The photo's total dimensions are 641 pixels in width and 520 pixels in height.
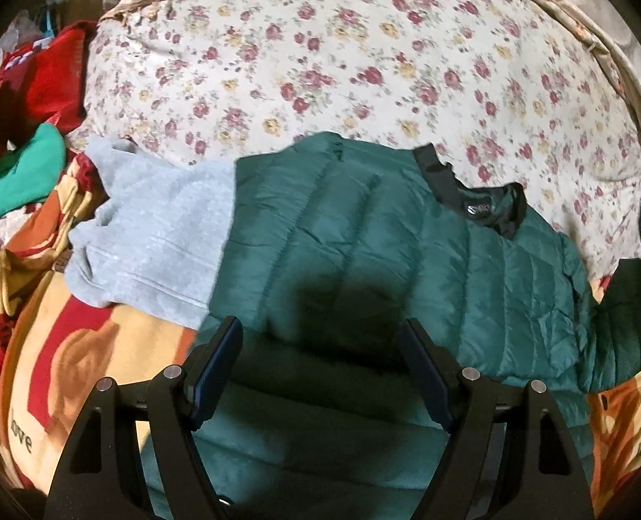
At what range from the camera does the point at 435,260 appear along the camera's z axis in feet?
0.583

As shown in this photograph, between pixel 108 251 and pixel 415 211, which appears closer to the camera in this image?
pixel 415 211

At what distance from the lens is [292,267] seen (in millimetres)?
179

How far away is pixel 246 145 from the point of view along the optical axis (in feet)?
0.978

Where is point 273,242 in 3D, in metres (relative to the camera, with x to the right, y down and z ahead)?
(-0.034, -0.013, 0.186)

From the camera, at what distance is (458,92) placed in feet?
0.814

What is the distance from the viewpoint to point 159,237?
0.690 ft

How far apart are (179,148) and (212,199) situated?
0.130 meters

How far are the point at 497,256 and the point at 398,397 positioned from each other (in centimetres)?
14.1

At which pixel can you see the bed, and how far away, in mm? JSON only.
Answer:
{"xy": [345, 69], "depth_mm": 258}

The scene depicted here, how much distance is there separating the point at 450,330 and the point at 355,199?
0.397ft

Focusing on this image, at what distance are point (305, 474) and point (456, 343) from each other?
0.133 meters

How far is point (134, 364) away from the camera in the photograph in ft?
0.499

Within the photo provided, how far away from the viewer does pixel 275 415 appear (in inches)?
5.33

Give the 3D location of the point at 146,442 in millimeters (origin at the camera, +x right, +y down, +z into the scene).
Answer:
(-110, 116, 104)

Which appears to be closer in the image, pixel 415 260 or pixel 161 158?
pixel 415 260

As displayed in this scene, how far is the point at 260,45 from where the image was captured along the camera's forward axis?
262 millimetres

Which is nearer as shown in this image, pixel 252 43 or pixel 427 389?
pixel 427 389

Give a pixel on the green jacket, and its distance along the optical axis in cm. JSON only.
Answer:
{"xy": [366, 244], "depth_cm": 18.3}
